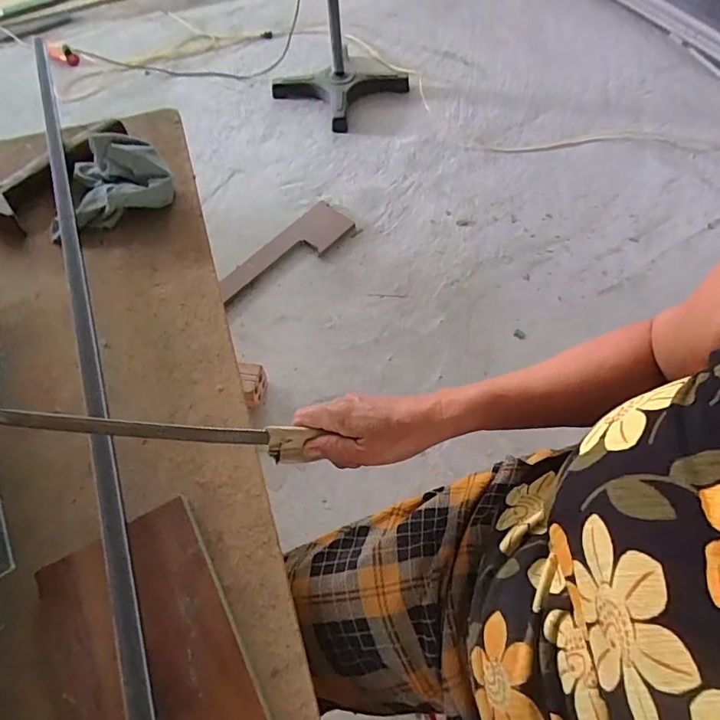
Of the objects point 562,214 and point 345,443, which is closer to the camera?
point 345,443

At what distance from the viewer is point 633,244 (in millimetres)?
1288

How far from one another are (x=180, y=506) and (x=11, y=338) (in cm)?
29.2

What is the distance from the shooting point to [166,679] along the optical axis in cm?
35.3

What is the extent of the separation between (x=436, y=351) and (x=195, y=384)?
2.467 ft

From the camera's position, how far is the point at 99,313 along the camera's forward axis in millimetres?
547

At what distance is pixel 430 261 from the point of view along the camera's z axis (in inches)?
51.27

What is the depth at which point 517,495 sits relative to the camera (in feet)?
1.25

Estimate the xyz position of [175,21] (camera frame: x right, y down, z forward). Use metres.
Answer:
(-0.670, -1.224, 1.721)

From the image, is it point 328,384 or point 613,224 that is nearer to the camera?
point 328,384

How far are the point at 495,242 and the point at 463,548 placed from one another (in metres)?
1.09

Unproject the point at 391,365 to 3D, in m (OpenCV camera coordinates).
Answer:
(0.077, 0.014, 1.146)

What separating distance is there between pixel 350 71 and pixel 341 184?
0.45 meters

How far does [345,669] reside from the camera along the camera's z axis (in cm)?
41.4

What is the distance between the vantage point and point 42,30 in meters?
1.86

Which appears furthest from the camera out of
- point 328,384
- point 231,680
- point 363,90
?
point 363,90

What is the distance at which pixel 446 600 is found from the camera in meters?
0.38

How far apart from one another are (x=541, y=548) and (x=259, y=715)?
0.786 ft

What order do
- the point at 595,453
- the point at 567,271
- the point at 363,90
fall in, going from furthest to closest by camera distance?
the point at 363,90 → the point at 567,271 → the point at 595,453

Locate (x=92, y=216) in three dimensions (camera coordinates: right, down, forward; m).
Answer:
(-0.346, -0.186, 0.615)

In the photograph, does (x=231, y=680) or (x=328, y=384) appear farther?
(x=328, y=384)

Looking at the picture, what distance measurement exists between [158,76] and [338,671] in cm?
187.0

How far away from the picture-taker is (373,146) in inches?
59.36
